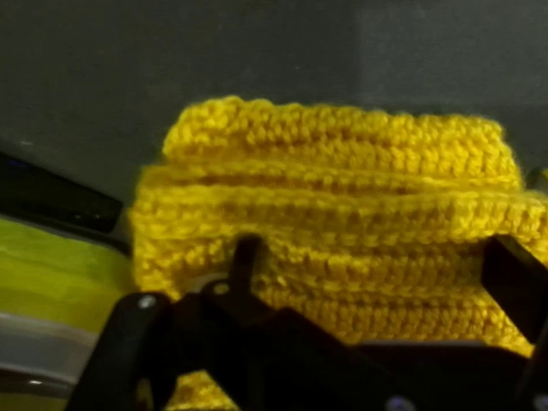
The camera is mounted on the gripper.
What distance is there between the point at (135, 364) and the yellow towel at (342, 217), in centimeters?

8.1 cm.

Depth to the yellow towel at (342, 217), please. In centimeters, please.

14.3 cm.

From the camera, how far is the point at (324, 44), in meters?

0.148 m.

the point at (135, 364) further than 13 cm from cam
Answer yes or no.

No.

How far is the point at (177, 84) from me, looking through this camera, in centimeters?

15.4 cm.

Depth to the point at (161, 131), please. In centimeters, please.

16.3 cm.

